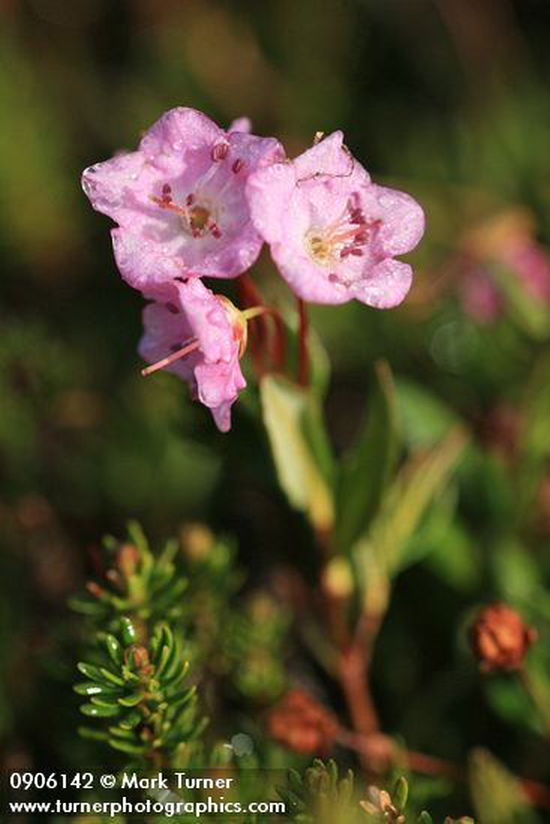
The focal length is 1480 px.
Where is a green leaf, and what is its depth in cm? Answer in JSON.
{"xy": [367, 462], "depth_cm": 12.5}
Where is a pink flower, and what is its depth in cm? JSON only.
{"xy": [182, 200], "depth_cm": 11.6}
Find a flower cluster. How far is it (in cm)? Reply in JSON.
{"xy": [227, 231], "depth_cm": 11.2}
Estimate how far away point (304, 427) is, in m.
0.123
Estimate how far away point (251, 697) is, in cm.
12.9
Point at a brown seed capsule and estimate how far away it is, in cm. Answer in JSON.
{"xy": [303, 724], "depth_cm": 12.3}
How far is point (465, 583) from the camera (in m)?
0.142
